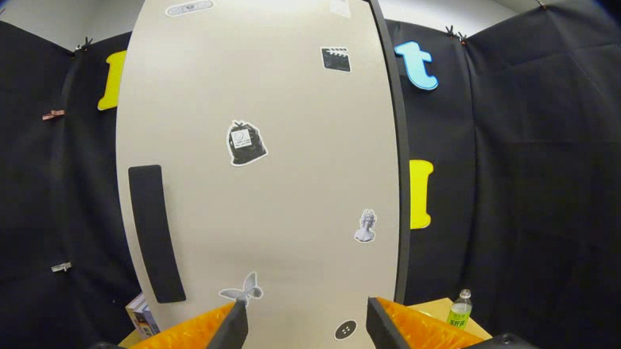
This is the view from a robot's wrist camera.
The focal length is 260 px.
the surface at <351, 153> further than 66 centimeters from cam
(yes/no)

no

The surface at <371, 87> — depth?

about 32.6 centimeters

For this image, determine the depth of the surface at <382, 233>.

about 32.5 centimeters

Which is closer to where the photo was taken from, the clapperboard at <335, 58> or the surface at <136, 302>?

the clapperboard at <335, 58>

